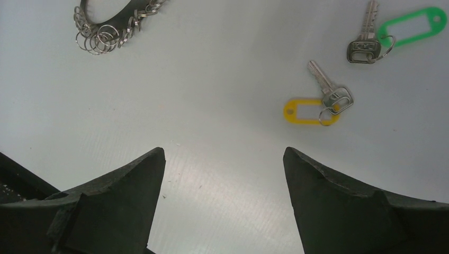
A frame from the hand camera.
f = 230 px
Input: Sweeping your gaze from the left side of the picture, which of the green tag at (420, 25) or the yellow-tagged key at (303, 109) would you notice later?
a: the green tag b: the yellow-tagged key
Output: a
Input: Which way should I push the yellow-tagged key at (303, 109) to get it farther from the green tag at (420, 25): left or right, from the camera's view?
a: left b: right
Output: a
